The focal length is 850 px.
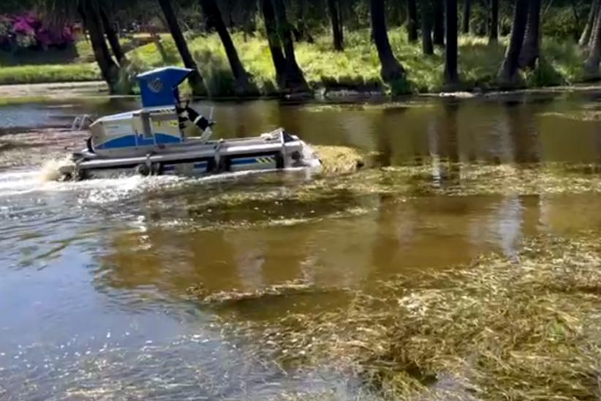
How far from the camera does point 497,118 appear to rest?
81.5ft

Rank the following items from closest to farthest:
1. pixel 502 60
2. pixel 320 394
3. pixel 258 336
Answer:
pixel 320 394, pixel 258 336, pixel 502 60

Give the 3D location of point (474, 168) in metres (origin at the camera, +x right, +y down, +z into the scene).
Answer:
(3.41, -0.62, 16.62)

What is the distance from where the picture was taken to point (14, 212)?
14.3 m

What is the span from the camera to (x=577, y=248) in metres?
10.2

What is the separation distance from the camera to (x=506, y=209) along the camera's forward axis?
12797 mm

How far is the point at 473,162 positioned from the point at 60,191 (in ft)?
26.9

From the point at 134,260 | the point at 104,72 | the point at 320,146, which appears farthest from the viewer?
the point at 104,72

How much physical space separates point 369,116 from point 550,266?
1780 centimetres

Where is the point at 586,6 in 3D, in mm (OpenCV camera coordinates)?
(16279, -11068, 48250)

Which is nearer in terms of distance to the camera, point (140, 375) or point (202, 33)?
point (140, 375)

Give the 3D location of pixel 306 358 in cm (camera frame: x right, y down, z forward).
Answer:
(5, 137, 730)

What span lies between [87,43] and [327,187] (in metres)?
67.4

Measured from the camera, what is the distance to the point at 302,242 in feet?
37.5

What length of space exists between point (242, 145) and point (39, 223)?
206 inches

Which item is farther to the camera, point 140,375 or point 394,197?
point 394,197

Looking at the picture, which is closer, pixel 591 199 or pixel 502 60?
pixel 591 199

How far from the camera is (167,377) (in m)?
7.16

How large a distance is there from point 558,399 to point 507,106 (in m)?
22.9

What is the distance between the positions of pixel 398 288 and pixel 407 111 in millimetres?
19598

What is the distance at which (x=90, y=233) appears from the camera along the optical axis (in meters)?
12.6

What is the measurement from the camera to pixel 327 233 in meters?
11.8

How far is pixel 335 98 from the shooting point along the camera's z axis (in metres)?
34.3
